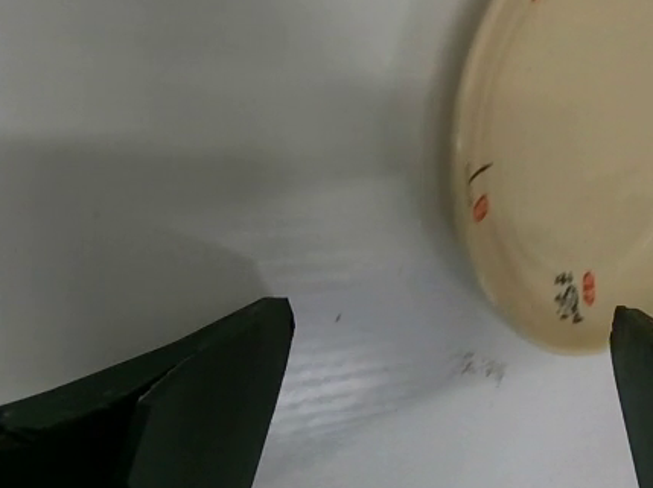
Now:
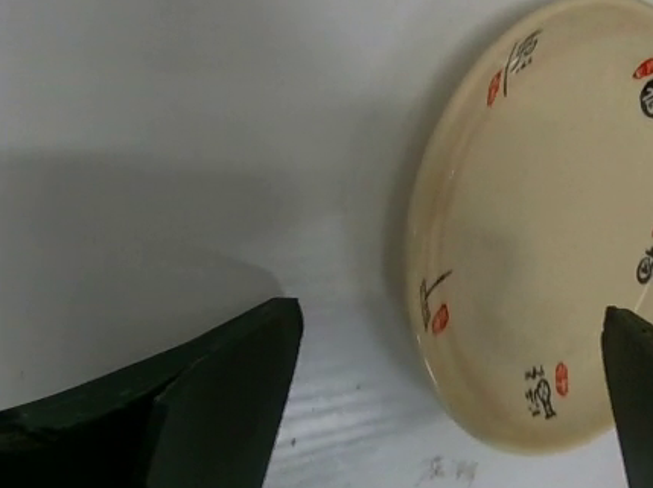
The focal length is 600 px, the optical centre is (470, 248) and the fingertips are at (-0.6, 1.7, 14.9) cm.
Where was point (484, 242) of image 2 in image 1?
[524, 140]
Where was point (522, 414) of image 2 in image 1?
[552, 315]
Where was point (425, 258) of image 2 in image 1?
[470, 145]
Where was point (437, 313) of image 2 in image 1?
[478, 202]
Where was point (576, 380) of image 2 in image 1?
[602, 290]
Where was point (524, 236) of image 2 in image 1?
[560, 141]
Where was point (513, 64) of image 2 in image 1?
out of view
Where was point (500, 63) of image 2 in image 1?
out of view
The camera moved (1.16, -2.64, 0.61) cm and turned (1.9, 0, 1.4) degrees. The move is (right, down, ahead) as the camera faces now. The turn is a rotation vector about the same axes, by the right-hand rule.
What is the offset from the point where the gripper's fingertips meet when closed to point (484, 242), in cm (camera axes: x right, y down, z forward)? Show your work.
Match in image 1: (524, 140)
Lens distortion: small
With the camera's turn undone = (524, 140) rotated by (-1.9, 0, -1.4) degrees = (521, 159)
Parallax in y = 159 - 242 = -83 px
Pixels from centre = 159 - 248 = -89 px
Depth = (focal length * move down - pixels from centre * move ahead) / parallax = (600 * (-2.64) - (-89) * 0.61) / (-83) = (-1584 - (-54.29)) / (-83) = -1529.71 / (-83) = 18.4 cm
Right of the camera = (x - centre x) * depth / focal length = (484 - 470) * 18.4 / 600 = 0.4 cm
Down from the camera = (y - centre y) * depth / focal length = (242 - 248) * 18.4 / 600 = -0.2 cm
From the fingertips = (right, down, depth) - fingertips = (0.4, -0.2, 18.4) - (-0.6, 1.7, 14.9) = (1.0, -1.9, 3.5) cm
Would the fingertips close on that exact spot? no
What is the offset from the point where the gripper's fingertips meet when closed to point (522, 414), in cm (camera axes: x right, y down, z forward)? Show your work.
Match in image 1: (552, 315)
Lens distortion: small
With the camera's turn undone = (552, 315) rotated by (-1.9, 0, -1.4) degrees = (554, 333)
Parallax in y = 333 - 414 = -81 px
Pixels from centre = 333 - 248 = 85 px
Depth = (focal length * move down - pixels from centre * move ahead) / parallax = (600 * (-2.64) - 85 * 0.61) / (-81) = (-1584 - 51.85) / (-81) = -1635.85 / (-81) = 20.2 cm
Right of the camera = (x - centre x) * depth / focal length = (522 - 470) * 20.2 / 600 = 1.8 cm
Down from the camera = (y - centre y) * depth / focal length = (414 - 248) * 20.2 / 600 = 5.6 cm
From the fingertips = (right, down, depth) - fingertips = (1.8, 5.6, 20.2) - (-0.6, 1.7, 14.9) = (2.4, 3.9, 5.3) cm
Would the fingertips close on that exact spot? no
